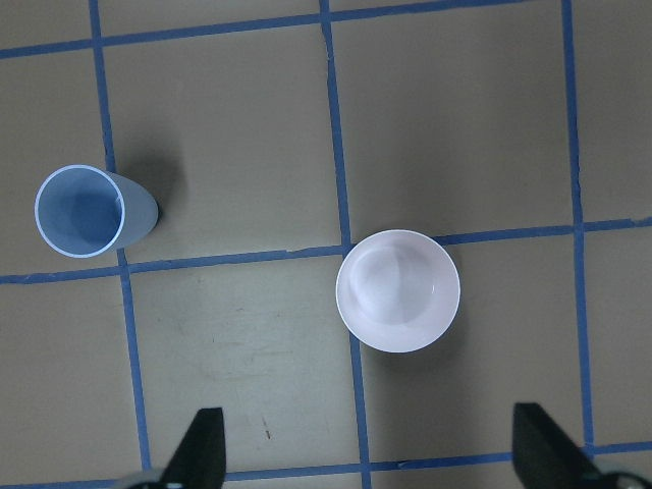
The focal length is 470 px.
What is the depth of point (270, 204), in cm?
50.0
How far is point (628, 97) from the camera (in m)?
0.48
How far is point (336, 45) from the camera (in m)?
0.49
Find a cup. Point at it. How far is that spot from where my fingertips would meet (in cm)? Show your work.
Where the fingertips would meet: at (365, 415), depth ≈ 16.0 cm
Cup: at (92, 211), depth ≈ 47.5 cm
Forward = object depth - fingertip depth = 47.5 - 16.0 = 31.5 cm
Right of the fingertips ≈ -25.0 cm
Down from the fingertips ≈ -9.3 cm
Distance = sqrt(forward^2 + right^2 + down^2) = sqrt(31.5^2 + (-25.0)^2 + (-9.3)^2) = 41.3 cm
